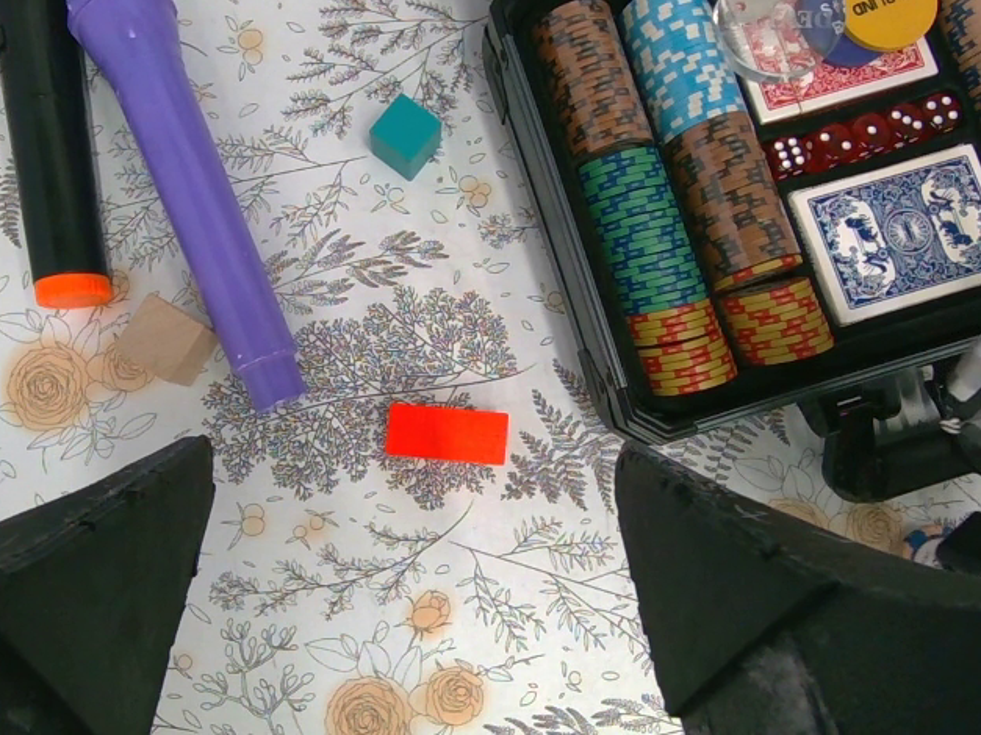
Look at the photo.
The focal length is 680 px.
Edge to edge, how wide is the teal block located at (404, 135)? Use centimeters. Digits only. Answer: 3.0
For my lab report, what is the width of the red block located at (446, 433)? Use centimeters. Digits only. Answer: 2.5
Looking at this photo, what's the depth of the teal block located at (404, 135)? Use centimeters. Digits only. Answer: 31.5
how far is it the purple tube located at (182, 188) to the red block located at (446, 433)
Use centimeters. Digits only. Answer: 16.4
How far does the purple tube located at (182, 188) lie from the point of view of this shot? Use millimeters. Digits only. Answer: 305
